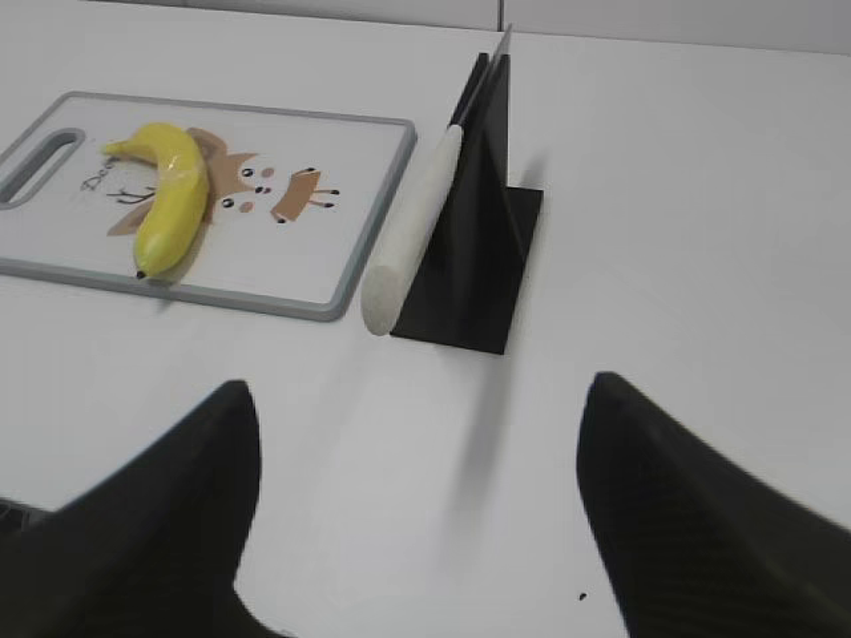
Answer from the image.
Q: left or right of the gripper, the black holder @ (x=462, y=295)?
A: Right
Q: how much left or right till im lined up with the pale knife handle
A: 4 millimetres to the left
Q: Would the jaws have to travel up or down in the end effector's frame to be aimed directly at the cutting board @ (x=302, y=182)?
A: Down
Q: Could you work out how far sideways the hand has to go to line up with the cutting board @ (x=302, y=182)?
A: 88 millimetres to the left
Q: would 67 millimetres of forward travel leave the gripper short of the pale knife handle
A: Yes
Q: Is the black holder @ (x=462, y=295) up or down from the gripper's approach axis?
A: Down
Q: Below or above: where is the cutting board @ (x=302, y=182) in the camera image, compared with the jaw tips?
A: Above
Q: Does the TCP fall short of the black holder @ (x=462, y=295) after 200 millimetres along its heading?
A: Yes
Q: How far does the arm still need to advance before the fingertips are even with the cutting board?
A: 420 millimetres
